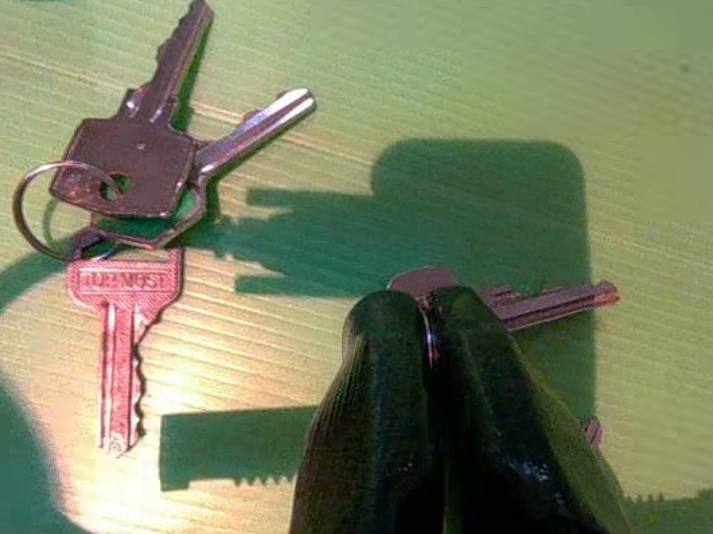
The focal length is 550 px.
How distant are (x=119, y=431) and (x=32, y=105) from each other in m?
0.07

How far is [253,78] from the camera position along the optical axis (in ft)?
0.39

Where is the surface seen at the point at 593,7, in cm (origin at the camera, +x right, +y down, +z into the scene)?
(5.8, -6.3, 13.2)

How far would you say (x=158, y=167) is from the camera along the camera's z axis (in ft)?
0.35

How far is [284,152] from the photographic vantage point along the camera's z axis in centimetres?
11.7

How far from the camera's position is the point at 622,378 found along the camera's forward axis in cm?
11.5

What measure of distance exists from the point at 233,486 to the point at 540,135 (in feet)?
0.33

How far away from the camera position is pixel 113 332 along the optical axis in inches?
4.15

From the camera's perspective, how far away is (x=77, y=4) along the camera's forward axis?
11.5cm

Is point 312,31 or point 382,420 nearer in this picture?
point 382,420

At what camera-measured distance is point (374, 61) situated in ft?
0.40

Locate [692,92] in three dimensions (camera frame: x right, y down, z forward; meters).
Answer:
(0.082, -0.043, 0.132)

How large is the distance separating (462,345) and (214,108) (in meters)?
0.07

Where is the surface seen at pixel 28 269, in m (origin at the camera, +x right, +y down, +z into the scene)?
(-0.062, 0.001, 0.105)

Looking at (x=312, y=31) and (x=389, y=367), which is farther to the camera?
(x=312, y=31)

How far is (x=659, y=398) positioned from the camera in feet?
0.38

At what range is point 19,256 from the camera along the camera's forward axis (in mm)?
106

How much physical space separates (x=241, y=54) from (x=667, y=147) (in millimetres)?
101

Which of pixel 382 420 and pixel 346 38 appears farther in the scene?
pixel 346 38

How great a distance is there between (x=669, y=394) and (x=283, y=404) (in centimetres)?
8.3

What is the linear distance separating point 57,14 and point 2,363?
7.1 cm
